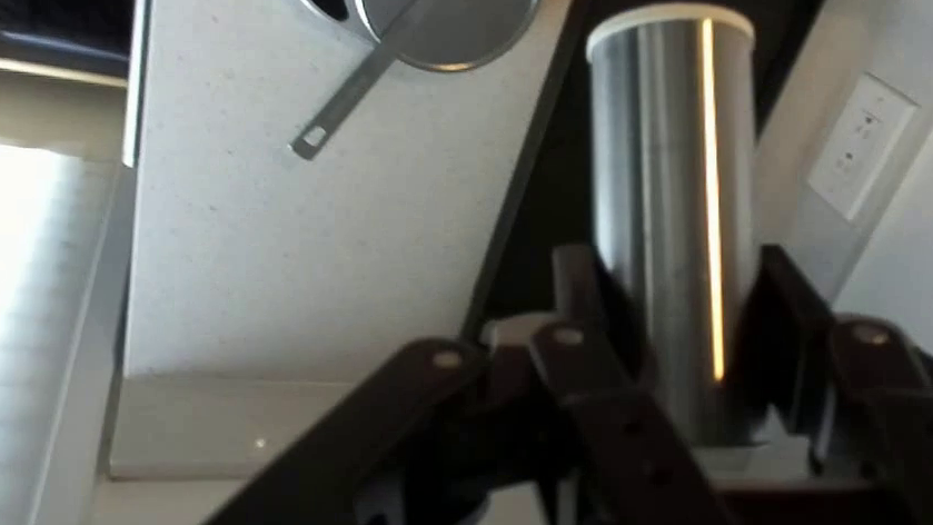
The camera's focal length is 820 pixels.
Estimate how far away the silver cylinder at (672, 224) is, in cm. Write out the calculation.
Actual size ≈ 3.1 cm
Opposite edges: (592, 227), (753, 223)
Size in the image = sqrt((753 - 592)^2 + (227 - 223)^2) = 161 px
Depth = focal length * actual size / size in the image = 820 * 3.1 / 161 = 15.8 cm
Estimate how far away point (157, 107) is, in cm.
62.9
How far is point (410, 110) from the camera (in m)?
0.691
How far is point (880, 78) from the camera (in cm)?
77.5
